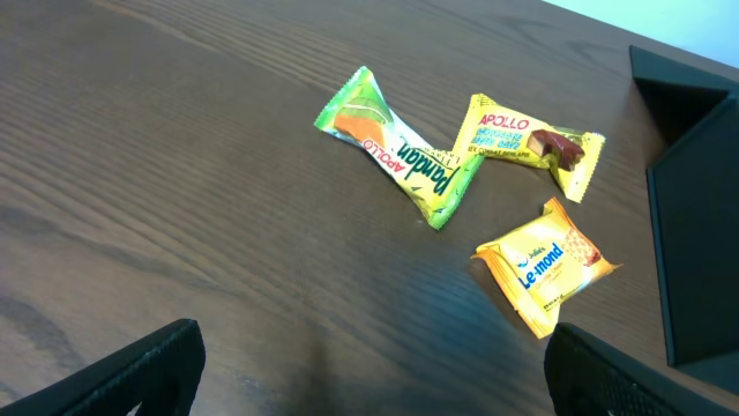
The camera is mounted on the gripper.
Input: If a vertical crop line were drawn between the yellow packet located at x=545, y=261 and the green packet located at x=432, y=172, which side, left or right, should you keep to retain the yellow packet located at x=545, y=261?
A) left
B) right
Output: B
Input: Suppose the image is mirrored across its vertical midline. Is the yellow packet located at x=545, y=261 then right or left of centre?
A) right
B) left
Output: B
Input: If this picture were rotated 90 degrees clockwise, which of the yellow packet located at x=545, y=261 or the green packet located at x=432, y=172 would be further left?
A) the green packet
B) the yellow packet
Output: B
